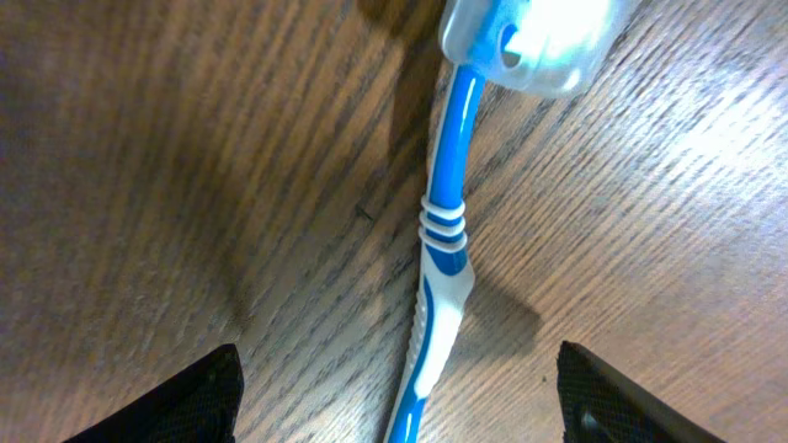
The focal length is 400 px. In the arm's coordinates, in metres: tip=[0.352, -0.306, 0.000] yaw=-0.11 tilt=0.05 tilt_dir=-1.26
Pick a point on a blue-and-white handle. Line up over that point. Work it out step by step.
Blue-and-white handle: at (447, 271)
Spot straight below the gripper: (389, 342)
Gap right in the image ≈ 0.012 m
Gap up in the image ≈ 0.026 m
Image right, in the arm's axes = (cos(yaw), sin(yaw)) = (cos(-0.11), sin(-0.11)) = (0.994, -0.110)
Image up, in the arm's axes = (-sin(yaw), cos(yaw)) = (0.110, 0.994)
Move = gap right × image right + gap up × image up = 0.012 × (0.994, -0.110) + 0.026 × (0.110, 0.994) = (0.015, 0.025) m
Goal = tip + move = (0.352, -0.306) + (0.015, 0.025) = (0.367, -0.281) m
Length of the move = √(0.015² + 0.025²) = 0.029 m
Lined up already (within 0.02 m)? 0.029 ≥ 0.02, so no
